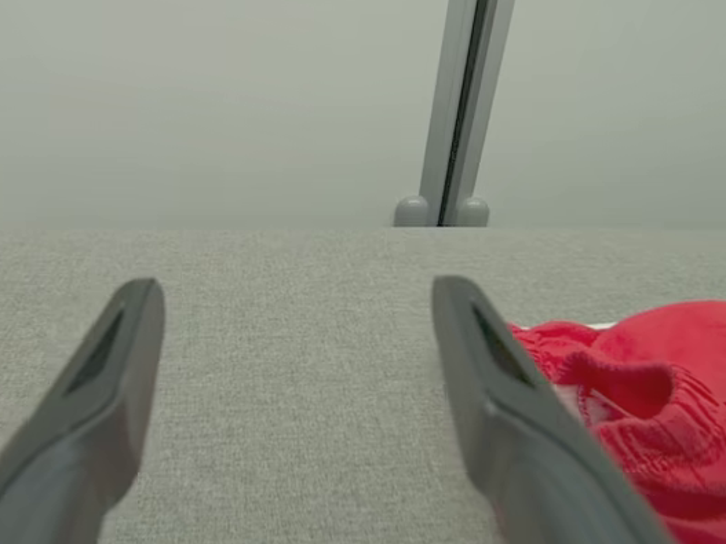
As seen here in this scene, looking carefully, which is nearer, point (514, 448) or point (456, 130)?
point (514, 448)

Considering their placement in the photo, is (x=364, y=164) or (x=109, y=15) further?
(x=364, y=164)

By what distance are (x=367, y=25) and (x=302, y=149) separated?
0.498ft

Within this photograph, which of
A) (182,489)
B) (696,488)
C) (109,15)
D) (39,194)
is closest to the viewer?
(696,488)

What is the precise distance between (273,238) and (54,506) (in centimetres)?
38.5

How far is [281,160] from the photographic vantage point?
76.1cm

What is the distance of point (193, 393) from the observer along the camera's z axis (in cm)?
29.6

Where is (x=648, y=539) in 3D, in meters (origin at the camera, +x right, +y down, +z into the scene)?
(0.027, 0.026, 0.067)

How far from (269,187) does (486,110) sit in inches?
10.32

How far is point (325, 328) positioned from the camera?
34.9 cm

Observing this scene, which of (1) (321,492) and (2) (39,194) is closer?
(1) (321,492)

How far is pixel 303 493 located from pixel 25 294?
207 millimetres

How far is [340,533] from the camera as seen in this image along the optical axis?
24.2 cm

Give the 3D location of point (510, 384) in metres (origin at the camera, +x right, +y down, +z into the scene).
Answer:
(0.018, 0.014, 0.086)

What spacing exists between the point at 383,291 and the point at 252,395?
0.117 metres

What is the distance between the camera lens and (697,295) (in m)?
0.412

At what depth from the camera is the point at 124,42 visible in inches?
26.17

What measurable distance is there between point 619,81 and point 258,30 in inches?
16.02

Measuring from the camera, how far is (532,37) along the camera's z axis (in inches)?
28.81

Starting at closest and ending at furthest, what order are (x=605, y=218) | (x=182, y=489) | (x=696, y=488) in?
1. (x=696, y=488)
2. (x=182, y=489)
3. (x=605, y=218)

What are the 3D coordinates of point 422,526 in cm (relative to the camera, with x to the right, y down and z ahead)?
(2.1, 9.2, 24.8)

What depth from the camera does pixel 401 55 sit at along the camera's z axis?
71.8cm

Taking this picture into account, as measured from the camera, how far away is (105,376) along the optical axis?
0.081 meters
